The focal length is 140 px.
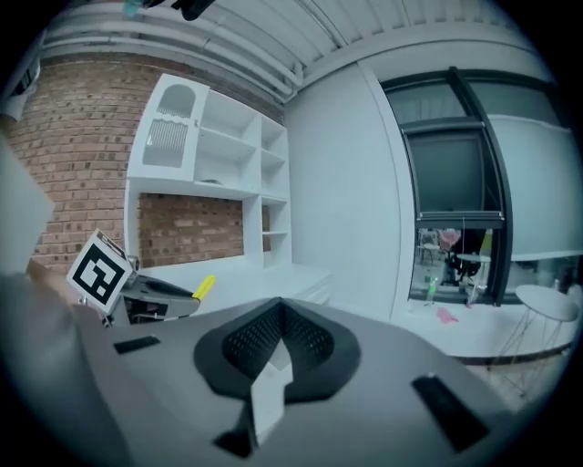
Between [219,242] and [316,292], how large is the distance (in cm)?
73.1

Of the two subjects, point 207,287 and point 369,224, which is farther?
point 369,224

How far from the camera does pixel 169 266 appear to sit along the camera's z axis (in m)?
0.626

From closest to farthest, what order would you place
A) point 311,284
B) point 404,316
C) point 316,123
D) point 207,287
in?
point 207,287
point 311,284
point 404,316
point 316,123

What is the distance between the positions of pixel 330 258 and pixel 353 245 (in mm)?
229

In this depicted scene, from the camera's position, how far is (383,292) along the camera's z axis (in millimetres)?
838

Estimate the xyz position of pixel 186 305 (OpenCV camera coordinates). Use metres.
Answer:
(-0.163, 0.116, 0.174)

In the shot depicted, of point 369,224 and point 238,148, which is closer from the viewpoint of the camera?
point 238,148

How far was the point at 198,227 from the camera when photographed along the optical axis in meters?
0.816

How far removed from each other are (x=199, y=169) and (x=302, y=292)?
3.103 ft

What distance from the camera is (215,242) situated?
90.5cm

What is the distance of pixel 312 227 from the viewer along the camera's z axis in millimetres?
1210

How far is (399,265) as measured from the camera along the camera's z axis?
771 millimetres

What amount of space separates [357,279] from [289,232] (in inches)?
25.58

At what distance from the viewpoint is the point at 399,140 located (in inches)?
27.72

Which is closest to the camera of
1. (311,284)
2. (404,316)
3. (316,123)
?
(311,284)

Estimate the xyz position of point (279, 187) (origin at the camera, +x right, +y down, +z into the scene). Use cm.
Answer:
(-7.1, -35.8, 105.8)

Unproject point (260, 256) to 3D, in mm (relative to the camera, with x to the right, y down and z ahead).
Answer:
(-173, 155, 856)

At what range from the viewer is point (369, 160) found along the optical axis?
34.21 inches

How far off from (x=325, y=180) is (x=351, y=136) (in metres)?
0.429

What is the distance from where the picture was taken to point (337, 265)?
3.529ft

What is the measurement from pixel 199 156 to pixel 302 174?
0.879m

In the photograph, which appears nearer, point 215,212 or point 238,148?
point 238,148
